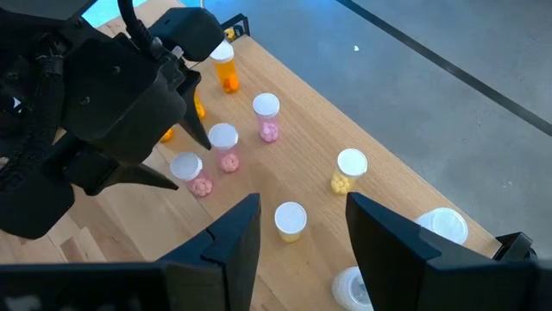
(1) 170 millimetres: is the point at 270,58 farther than that from the camera?
Solution: yes
(2) Which is at less depth: the point at 138,282 or the point at 174,76?
Solution: the point at 138,282
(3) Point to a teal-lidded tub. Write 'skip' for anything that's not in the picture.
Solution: skip
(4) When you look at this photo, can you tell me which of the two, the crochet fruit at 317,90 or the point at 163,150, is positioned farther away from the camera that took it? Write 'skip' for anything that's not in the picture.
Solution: skip
